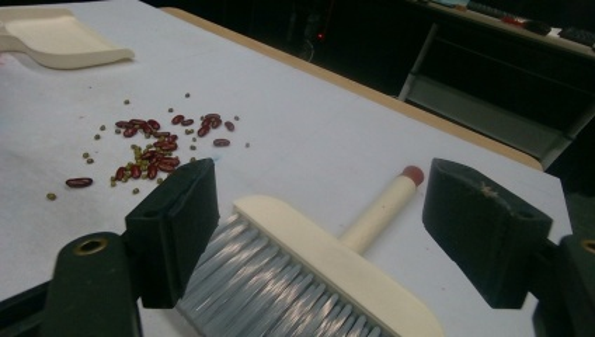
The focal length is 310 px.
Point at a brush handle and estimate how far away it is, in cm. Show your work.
Pixel: (376, 216)
Edge pixels: (375, 201), (393, 217)
Apparent size = √((393 - 375)² + (217 - 201)²) = 24 px
True size ≈ 2.2 cm
Depth = focal length · true size / apparent size = 310 · 2.2 / 24 = 28.4 cm
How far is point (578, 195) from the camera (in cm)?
146.3
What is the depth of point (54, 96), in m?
0.313
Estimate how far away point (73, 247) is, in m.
0.062
